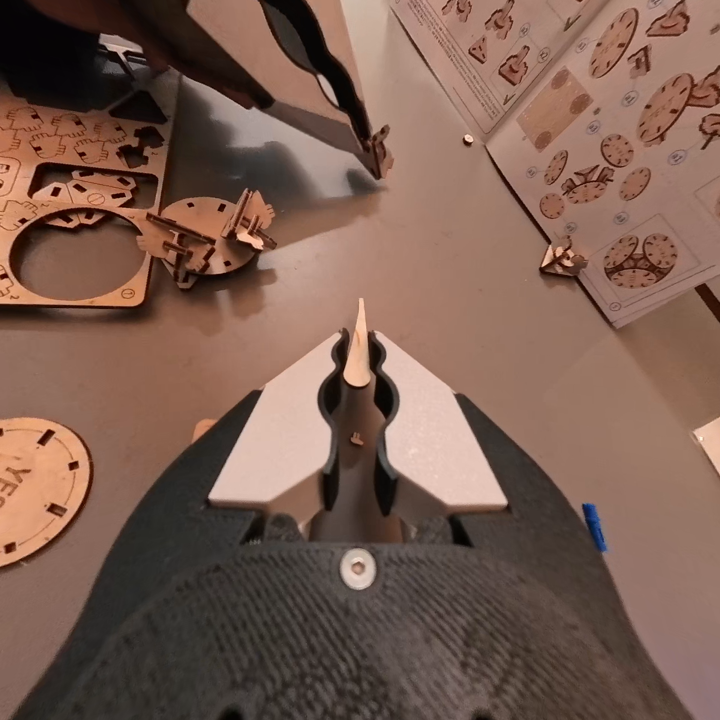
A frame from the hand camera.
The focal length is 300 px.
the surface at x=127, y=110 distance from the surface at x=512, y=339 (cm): 28
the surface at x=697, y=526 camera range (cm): 19
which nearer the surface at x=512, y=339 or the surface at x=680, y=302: surface at x=512, y=339
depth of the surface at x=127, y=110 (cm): 18
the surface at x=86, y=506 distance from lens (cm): 12
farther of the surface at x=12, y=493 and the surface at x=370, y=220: surface at x=370, y=220
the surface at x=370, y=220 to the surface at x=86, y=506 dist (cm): 21
